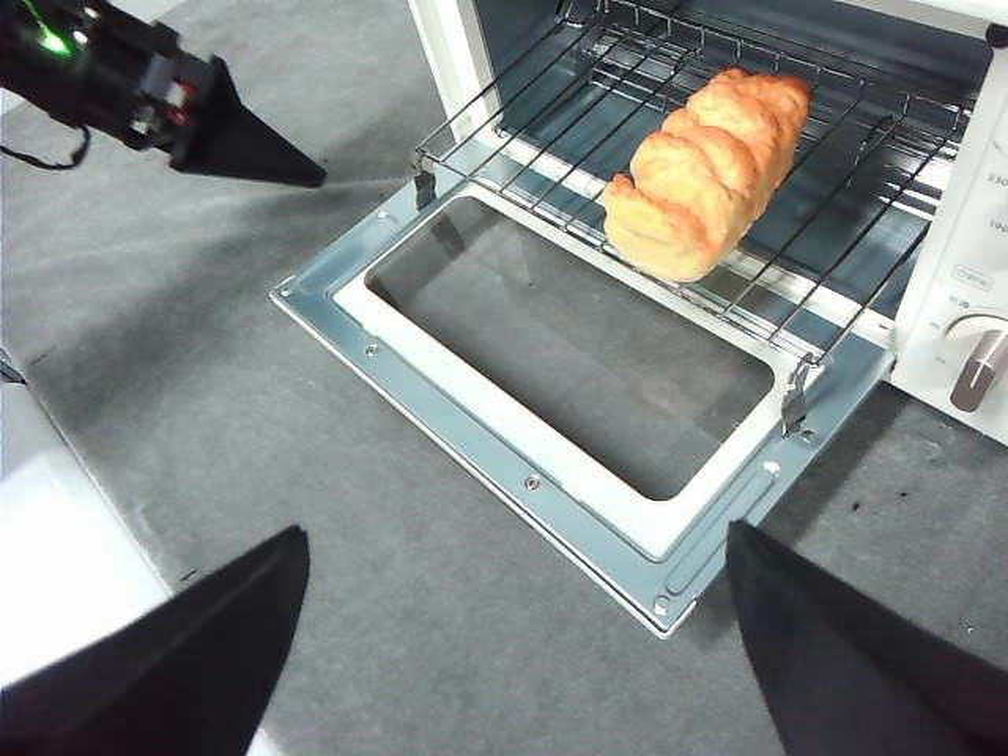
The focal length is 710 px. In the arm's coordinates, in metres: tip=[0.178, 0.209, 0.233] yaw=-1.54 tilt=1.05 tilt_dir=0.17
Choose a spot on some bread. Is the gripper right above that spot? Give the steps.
Bread: at (704, 166)
Spot straight below the gripper: below the picture
Error right in the picture: about 0.062 m
Error up in the picture: about 0.212 m
Picture right, in the arm's axes = (cos(yaw), sin(yaw)) = (cos(-1.54), sin(-1.54)) = (0.031, -1.000)
Picture up, in the arm's axes = (-sin(yaw), cos(yaw)) = (1.000, 0.031)
Move = error right * picture right + error up * picture up = 0.062 * (0.031, -1.000) + 0.212 * (1.000, 0.031) = (0.214, -0.055) m
New position = tip + move = (0.178, 0.209) + (0.214, -0.055) = (0.392, 0.154) m
Distance to move = sqrt(0.214^2 + (-0.055)^2) = 0.221 m
Lined up (within 0.02 m)? 0.221 >= 0.02, so no
